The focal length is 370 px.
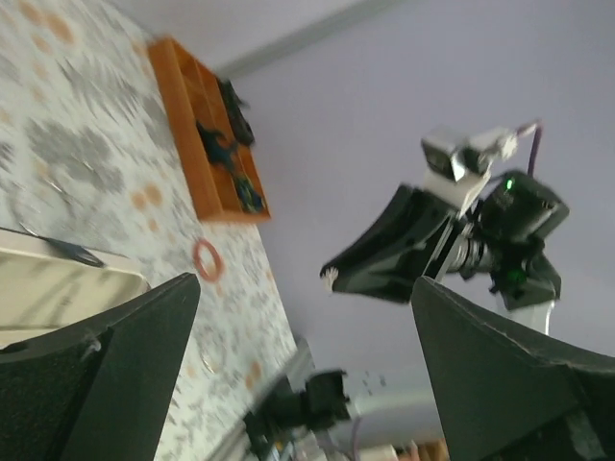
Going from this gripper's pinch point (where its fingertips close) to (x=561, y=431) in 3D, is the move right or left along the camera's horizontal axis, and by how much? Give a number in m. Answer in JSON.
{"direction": "right", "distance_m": 0.046}

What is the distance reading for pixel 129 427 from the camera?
93 millimetres

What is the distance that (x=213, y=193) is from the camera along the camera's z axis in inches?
25.57

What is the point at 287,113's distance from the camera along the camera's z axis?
37.90 inches

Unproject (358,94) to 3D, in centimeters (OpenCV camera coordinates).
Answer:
(12.1, -35.0, 92.3)

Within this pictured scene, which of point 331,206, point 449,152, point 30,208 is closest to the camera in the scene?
point 449,152

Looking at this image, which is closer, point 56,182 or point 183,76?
point 56,182

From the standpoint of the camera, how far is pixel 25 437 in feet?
0.205

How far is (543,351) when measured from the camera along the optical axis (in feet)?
0.245

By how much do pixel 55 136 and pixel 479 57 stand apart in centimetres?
86.2

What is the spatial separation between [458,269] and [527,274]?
8.1 cm

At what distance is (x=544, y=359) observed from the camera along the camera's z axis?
69 mm

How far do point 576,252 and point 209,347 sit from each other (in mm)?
802

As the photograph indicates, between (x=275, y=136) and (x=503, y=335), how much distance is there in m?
0.938

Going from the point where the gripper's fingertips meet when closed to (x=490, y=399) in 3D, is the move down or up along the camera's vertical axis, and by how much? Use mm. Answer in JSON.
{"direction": "down", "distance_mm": 18}

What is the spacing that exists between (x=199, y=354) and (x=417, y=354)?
1.964 feet

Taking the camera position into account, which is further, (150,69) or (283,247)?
(283,247)

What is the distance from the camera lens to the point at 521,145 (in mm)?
835

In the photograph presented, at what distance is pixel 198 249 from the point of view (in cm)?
62.6

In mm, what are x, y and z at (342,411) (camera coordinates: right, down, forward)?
(53, 287, 607)

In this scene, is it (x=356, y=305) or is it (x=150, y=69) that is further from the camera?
(x=356, y=305)

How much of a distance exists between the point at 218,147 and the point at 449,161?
0.457 metres

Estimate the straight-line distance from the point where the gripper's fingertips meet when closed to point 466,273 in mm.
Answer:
290

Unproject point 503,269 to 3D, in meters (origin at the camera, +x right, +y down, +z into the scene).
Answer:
(0.210, 0.037, 0.404)

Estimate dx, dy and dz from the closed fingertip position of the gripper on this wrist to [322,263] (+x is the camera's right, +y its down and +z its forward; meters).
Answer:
(0.036, 0.053, 0.816)

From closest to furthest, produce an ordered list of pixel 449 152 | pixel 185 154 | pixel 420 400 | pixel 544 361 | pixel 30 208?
pixel 544 361 < pixel 449 152 < pixel 30 208 < pixel 420 400 < pixel 185 154

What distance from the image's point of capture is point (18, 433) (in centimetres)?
6.1
